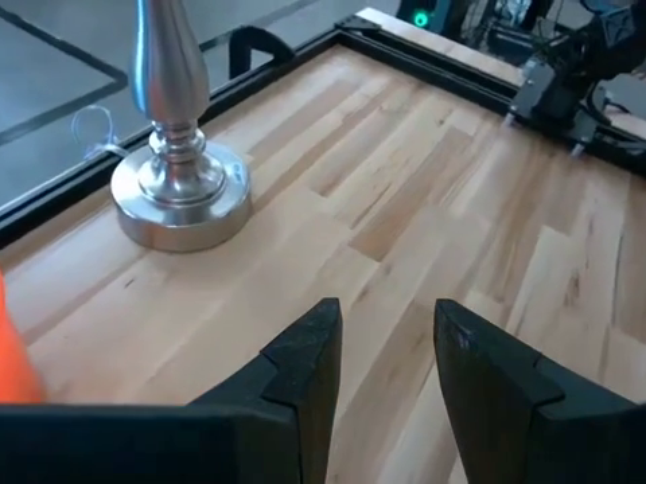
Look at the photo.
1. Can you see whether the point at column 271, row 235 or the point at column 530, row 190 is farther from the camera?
The point at column 530, row 190.
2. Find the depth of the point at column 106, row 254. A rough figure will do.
Around 401 mm.
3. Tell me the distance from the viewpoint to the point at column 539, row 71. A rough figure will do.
Around 702 mm.
